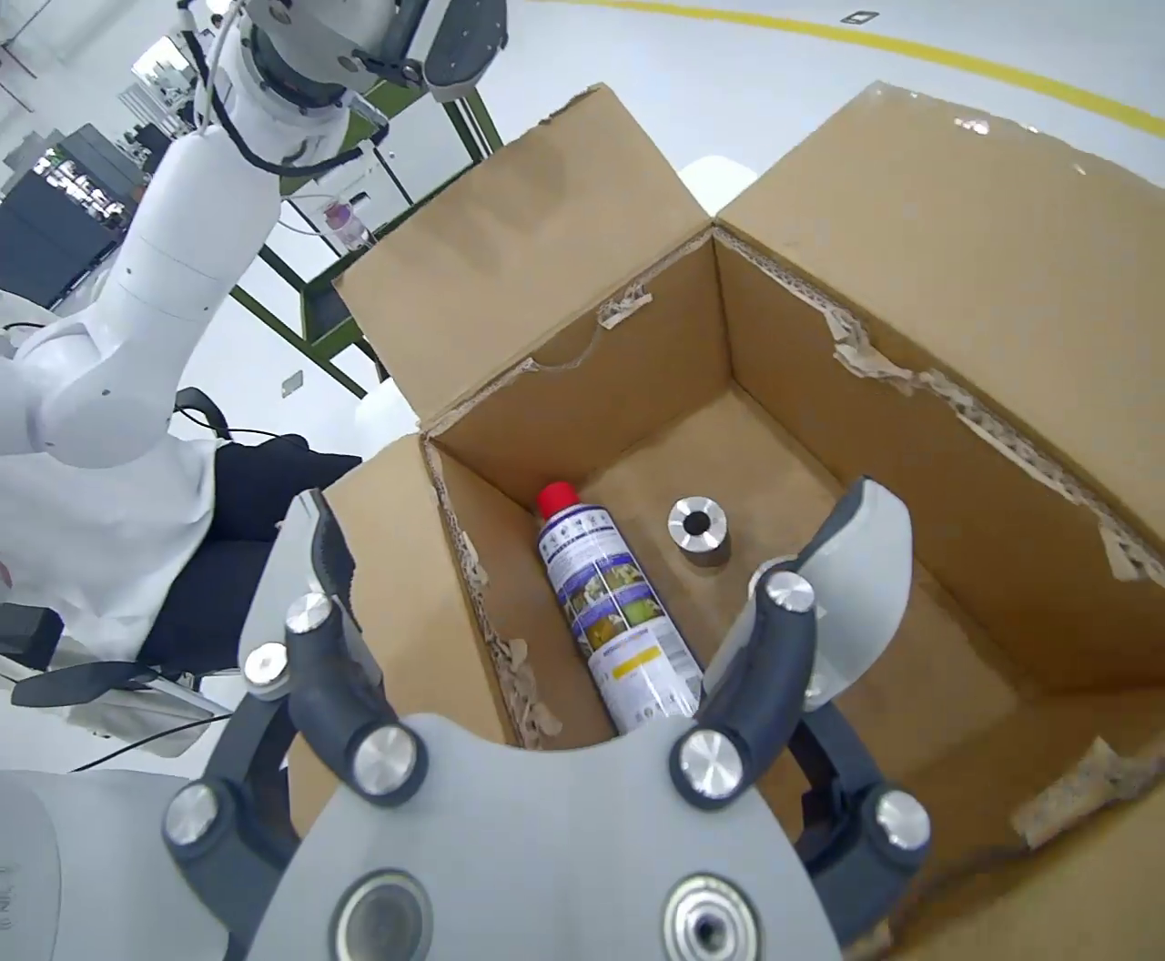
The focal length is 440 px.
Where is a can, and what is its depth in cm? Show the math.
Position in the image: (609, 612)
Endpoints: (569, 623), (651, 585)
Span in the image = sqrt((651 - 569)**2 + (623 - 585)**2) = 90 px
True span ~ 5.9 cm
Depth = focal length * true span / span in the image = 440 * 5.9 / 90 = 28.8 cm
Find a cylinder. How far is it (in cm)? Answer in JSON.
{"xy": [696, 531], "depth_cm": 30.3}
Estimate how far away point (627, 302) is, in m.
0.268
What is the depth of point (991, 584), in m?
0.205
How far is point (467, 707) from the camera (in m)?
0.185
